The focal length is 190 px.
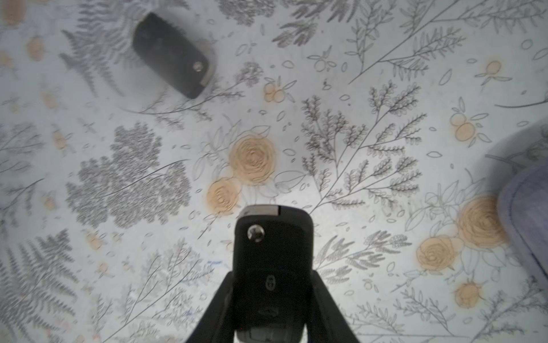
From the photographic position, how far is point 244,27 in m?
0.15

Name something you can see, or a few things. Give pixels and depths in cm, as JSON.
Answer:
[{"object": "car key", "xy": [273, 252], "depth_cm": 7.5}]

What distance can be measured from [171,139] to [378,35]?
0.18 metres

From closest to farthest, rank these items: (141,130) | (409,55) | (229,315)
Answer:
(229,315) → (409,55) → (141,130)

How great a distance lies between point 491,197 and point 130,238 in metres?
0.30

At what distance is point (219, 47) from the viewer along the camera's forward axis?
153 mm

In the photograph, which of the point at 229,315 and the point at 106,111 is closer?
the point at 229,315

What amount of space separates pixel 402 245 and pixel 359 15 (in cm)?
16.5

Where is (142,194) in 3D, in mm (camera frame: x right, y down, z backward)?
(-119, 20, -178)

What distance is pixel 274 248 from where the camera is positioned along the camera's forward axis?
7.4 centimetres

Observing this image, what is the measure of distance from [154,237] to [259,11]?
20.3 cm

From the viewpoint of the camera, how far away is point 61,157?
185 mm

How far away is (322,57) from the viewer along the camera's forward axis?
145 mm

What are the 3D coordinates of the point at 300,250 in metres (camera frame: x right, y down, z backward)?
(0.011, 0.028, -0.074)

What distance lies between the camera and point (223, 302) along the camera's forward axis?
0.07 meters

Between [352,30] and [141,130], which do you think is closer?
[352,30]

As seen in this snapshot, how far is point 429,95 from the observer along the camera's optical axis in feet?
0.45

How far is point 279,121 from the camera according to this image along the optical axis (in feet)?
0.51
